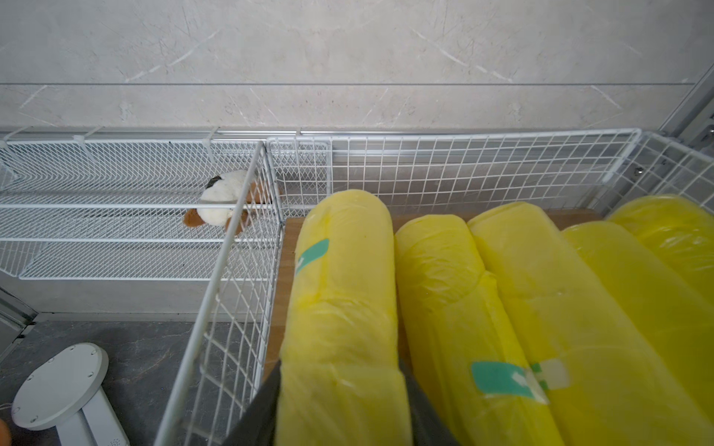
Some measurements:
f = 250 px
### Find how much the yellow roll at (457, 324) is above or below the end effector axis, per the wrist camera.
Should be 0.3 centimetres up.

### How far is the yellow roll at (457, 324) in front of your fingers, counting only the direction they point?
1.6 centimetres.

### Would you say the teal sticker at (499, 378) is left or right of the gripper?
Going by the photo, right.

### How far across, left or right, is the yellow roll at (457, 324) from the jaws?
Probably 4.8 centimetres to the right.

